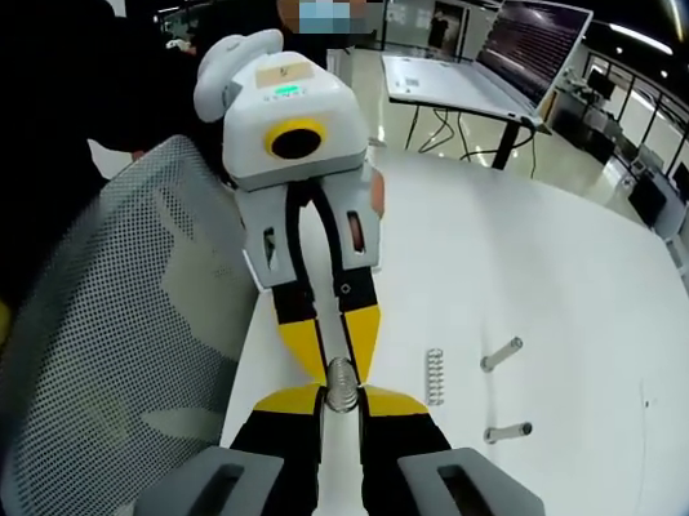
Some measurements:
Q1. How far away from the viewer does the spot at (185, 329) sit in m? Leave out the unit.
A1. 0.209

Q2. How far away from the viewer does the spot at (167, 458) sit in m? Leave out the unit.
A2. 0.153

Q3. How far away from the viewer does the spot at (205, 329) sit in m? Leave out the unit.
A3. 0.233

Q4. How far away from the viewer does the spot at (194, 263) sit in m? Leave out the unit.
A4. 0.226

